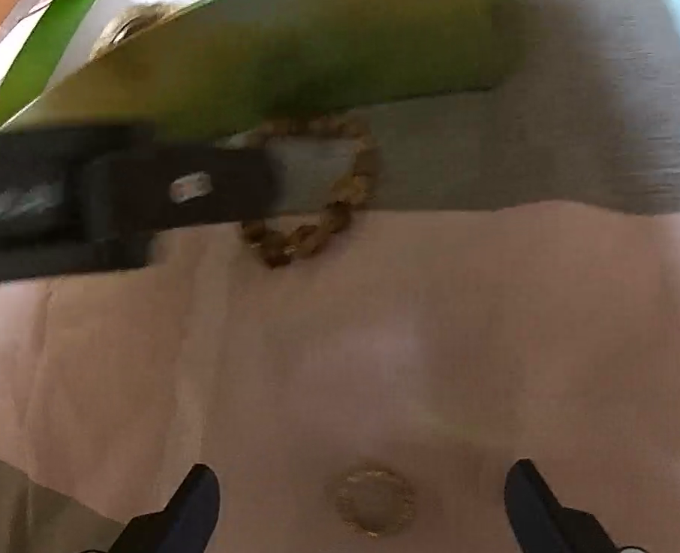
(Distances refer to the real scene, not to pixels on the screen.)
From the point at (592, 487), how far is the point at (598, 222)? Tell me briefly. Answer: 8.2 cm or so.
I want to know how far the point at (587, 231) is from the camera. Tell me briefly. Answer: Around 13.2 cm.
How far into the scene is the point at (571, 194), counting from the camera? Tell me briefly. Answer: I'd say 13.8 cm.
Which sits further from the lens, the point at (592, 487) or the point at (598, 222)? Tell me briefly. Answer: That's the point at (598, 222).
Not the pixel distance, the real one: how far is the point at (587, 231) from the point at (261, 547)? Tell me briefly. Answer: That's roughly 14.9 cm.
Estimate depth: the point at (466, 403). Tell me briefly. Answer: The point at (466, 403) sits about 12.8 cm away.
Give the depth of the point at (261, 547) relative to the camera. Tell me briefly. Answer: Looks like 13.4 cm.
